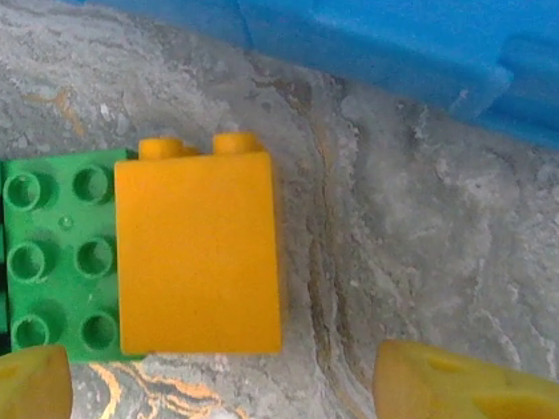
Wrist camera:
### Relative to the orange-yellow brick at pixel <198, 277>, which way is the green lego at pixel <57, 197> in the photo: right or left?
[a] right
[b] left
[b]

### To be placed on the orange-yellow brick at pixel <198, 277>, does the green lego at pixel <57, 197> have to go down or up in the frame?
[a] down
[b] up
[a]

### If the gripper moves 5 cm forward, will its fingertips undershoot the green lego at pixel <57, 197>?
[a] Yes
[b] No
[b]

